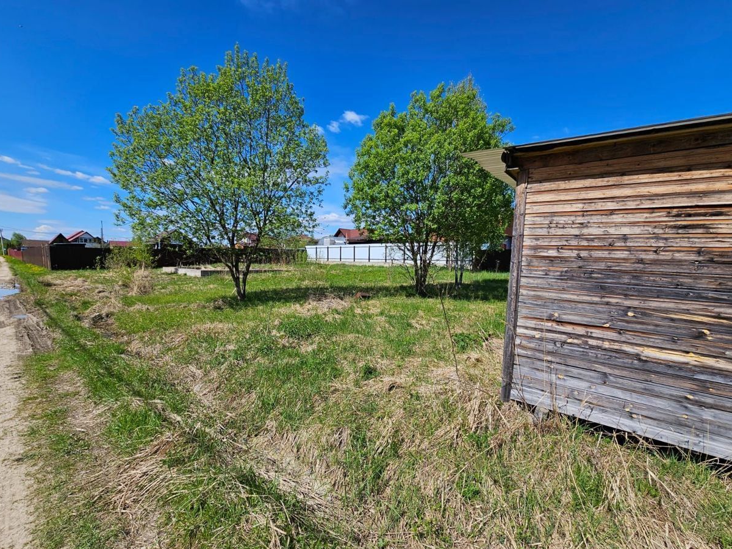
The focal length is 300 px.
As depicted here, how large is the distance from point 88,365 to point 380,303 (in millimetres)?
6892

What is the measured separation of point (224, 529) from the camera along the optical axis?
2138mm

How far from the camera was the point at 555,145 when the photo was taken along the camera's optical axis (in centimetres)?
319

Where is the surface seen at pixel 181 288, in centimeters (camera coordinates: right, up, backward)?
(-782, -58, -1314)

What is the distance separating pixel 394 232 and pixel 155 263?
1935cm

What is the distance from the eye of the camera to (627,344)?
2.89m

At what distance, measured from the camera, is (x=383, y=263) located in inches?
1113

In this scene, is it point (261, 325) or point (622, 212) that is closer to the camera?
point (622, 212)

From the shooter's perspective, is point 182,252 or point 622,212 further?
point 182,252

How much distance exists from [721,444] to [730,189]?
2161mm

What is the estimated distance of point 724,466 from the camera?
252cm

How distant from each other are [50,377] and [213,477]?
4.02m

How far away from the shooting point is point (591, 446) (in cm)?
285

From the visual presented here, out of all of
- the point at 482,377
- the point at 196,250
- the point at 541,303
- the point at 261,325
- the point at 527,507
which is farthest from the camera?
the point at 196,250

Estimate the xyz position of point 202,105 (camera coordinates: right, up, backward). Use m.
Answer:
(-4.65, 4.81, -8.79)

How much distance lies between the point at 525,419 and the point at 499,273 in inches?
772

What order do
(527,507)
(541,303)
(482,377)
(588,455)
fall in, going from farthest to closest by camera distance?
(482,377)
(541,303)
(588,455)
(527,507)

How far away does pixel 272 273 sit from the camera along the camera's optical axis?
1864 centimetres

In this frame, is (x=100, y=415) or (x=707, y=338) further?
(x=100, y=415)

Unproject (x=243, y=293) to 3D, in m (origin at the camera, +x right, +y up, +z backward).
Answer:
(-4.14, -0.65, -10.41)

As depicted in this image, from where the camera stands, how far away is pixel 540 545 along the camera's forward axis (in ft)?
6.79

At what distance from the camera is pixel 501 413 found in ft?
10.9

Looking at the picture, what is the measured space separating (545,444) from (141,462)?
378 cm
